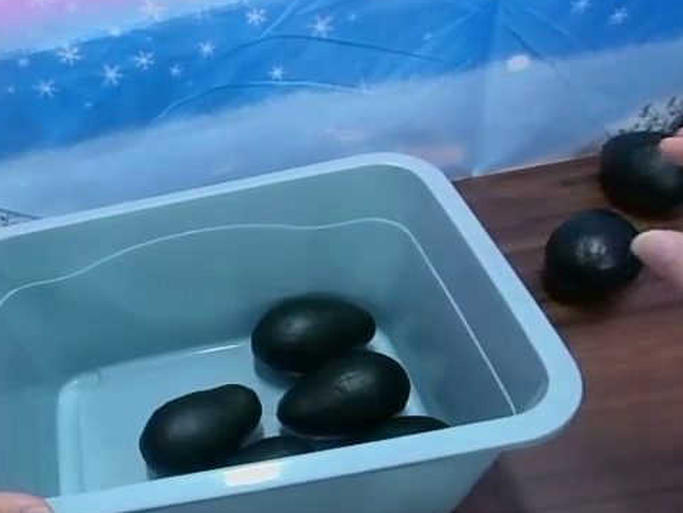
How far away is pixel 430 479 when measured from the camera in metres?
0.424

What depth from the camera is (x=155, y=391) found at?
1.806 feet

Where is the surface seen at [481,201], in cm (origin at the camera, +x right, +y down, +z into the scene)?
(11.4, -5.2, 67.8)

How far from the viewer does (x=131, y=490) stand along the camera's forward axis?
31.3cm

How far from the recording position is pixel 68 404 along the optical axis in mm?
531

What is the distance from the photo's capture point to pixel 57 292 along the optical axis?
54.5cm

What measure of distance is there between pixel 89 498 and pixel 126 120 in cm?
39.4

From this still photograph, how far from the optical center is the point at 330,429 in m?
0.502

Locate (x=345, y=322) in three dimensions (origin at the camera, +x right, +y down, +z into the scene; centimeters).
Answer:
(0.2, 5.4, 55.0)

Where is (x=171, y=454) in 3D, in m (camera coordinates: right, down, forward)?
(-0.110, 0.147, 0.464)

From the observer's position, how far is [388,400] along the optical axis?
1.628ft

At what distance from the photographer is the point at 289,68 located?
0.624 metres

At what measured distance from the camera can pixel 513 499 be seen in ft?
1.680
